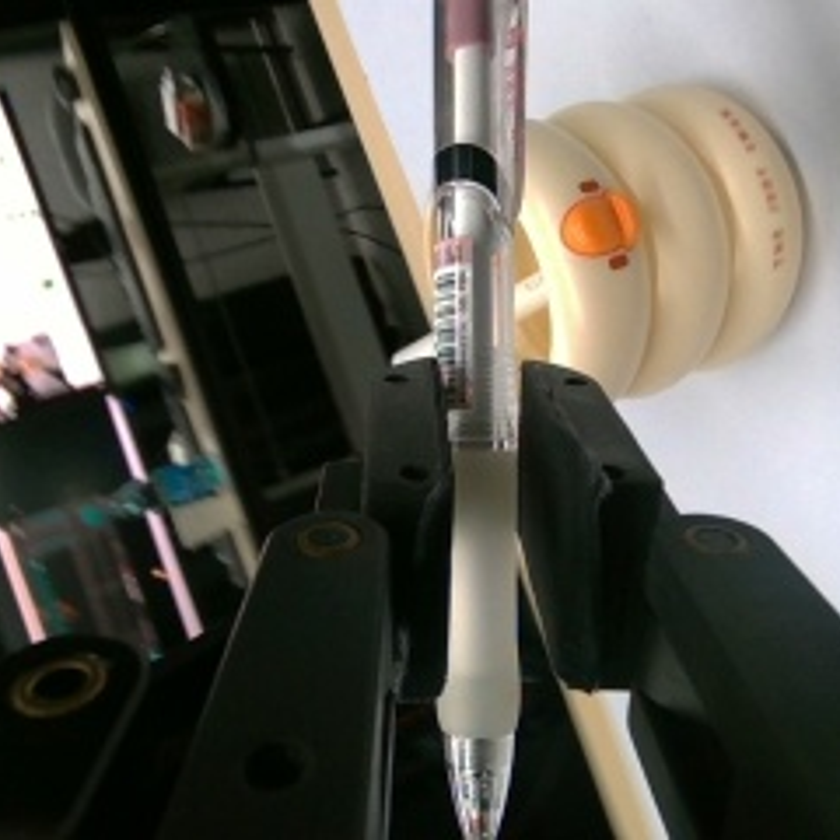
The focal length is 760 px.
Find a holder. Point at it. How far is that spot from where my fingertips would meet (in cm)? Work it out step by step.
Where the fingertips would meet: at (498, 433), depth ≈ 11.2 cm
Holder: at (680, 225), depth ≈ 22.2 cm
Forward = object depth − fingertip depth = 22.2 − 11.2 = 11.0 cm
Right of the fingertips ≈ 6.3 cm
Down from the fingertips ≈ -5.9 cm
Straight-line distance = √(forward² + right² + down²) = √(11.0² + 6.3² + (-5.9)²) = 14.0 cm
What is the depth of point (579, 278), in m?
0.214
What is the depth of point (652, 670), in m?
0.078
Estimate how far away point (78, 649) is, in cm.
6.3
